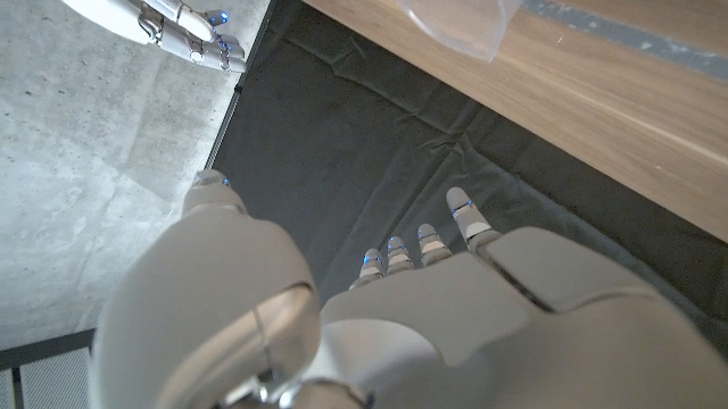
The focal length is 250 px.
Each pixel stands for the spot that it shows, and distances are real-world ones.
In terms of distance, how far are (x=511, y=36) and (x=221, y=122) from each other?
40.42 inches

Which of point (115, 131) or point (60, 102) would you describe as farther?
point (115, 131)

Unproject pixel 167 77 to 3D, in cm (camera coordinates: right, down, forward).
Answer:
(-61.5, -39.6, 81.6)

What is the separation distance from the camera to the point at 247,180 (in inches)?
33.40

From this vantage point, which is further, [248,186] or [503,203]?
[248,186]

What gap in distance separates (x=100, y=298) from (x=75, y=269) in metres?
0.207

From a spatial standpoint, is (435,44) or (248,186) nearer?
(435,44)

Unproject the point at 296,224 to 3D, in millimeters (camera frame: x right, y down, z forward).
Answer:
(-174, 34, 708)

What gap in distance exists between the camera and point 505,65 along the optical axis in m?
0.321

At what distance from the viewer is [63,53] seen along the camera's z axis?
0.642 m

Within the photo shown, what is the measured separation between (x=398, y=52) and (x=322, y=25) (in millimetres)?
311

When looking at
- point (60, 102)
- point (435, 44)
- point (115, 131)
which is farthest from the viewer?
point (115, 131)

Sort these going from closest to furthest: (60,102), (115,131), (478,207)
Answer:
(478,207), (60,102), (115,131)

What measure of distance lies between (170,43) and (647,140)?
1.710 ft

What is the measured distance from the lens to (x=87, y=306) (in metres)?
1.084

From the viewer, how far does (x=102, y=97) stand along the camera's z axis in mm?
738

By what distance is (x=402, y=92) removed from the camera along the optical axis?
567 mm

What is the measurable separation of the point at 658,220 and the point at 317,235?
0.606 metres

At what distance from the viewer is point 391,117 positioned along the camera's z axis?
57.7cm

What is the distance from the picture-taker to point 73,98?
2.292ft

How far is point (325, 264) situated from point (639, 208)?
57.0 centimetres

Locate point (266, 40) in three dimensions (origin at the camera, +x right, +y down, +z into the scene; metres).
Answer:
(-0.310, -0.531, 0.855)

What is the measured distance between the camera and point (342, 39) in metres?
0.675
